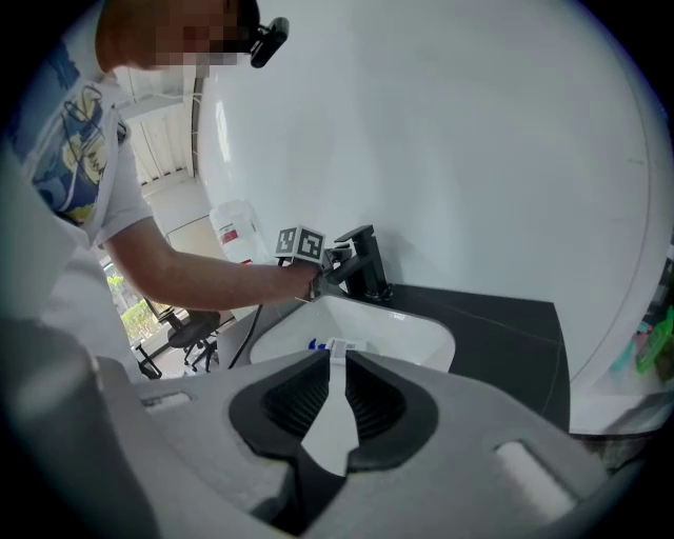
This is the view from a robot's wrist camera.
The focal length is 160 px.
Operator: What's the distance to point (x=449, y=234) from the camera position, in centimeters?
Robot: Roughly 28.4 cm.
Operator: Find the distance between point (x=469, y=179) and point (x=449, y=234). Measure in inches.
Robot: That's roughly 4.5 in.
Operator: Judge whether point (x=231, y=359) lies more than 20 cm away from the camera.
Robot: Yes
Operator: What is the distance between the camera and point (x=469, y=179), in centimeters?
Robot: 21.3 cm.
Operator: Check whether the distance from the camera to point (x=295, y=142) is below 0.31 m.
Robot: No
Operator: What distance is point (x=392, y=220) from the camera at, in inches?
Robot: The camera is 14.2 in from point (x=392, y=220).
